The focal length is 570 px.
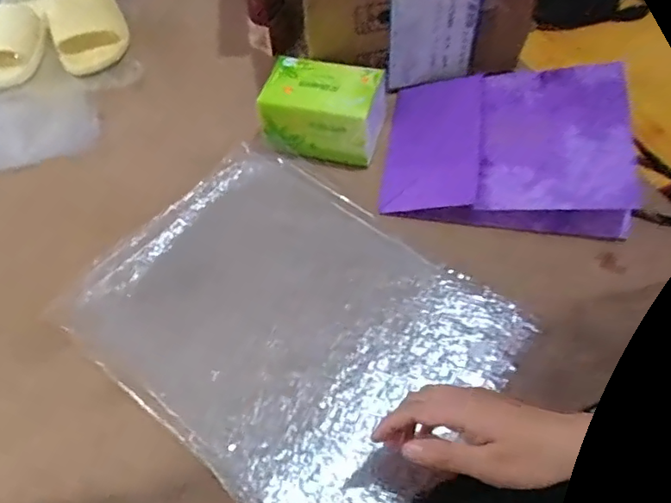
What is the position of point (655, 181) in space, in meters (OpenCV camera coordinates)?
(0.370, -0.081, 0.659)

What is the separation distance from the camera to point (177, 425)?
0.517 metres

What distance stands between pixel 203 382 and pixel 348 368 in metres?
0.137

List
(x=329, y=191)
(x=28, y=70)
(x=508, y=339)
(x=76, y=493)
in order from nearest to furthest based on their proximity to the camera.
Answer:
(x=76, y=493) < (x=508, y=339) < (x=329, y=191) < (x=28, y=70)

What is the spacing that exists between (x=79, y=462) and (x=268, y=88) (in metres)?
0.425

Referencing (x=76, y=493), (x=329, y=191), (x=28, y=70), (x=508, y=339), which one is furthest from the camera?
(x=28, y=70)

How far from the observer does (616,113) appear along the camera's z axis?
628mm

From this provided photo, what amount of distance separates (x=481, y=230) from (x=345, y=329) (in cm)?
18.7

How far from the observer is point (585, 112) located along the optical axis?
0.640 meters

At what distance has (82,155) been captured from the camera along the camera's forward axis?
71.1 cm

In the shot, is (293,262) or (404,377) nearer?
(404,377)

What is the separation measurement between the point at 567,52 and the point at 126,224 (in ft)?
2.106

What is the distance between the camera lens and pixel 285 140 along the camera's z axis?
672 mm

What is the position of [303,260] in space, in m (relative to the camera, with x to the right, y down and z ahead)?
(-0.034, 0.010, 0.602)

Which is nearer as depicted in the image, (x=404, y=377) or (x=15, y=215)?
(x=404, y=377)

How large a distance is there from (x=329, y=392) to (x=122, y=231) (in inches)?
14.12

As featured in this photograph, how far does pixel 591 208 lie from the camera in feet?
1.921

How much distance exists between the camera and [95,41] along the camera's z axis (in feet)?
2.544

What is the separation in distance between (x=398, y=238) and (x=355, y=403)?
0.187m

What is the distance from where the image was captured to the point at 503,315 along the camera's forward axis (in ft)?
1.851

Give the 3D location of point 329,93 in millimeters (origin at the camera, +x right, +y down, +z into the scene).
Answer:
(-6, -176, 636)

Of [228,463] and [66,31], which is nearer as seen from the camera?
[228,463]

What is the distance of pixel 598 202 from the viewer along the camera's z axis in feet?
1.917
